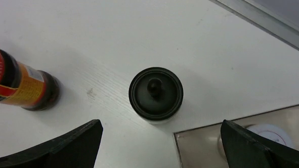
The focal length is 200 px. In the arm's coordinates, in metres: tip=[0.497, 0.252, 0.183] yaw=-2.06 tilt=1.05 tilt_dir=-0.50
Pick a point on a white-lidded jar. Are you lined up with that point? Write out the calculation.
White-lidded jar: at (270, 134)
Spot straight below the gripper: (160, 130)
Error right in the picture ≈ 0.125 m
Error up in the picture ≈ -0.008 m
Picture right, in the arm's axes = (cos(yaw), sin(yaw)) = (cos(-2.06), sin(-2.06)) = (-0.470, -0.883)
Picture up, in the arm's axes = (-sin(yaw), cos(yaw)) = (0.883, -0.470)
Move = error right · picture right + error up · picture up = 0.125 · (-0.470, -0.883) + (-0.008) · (0.883, -0.470) = (-0.066, -0.107) m
Goal = tip + move = (0.497, 0.252) + (-0.066, -0.107) = (0.431, 0.145) m
Distance to move = √((-0.066)² + (-0.107)²) = 0.126 m
Lined up (within 0.02 m)? 0.126 ≥ 0.02, so no
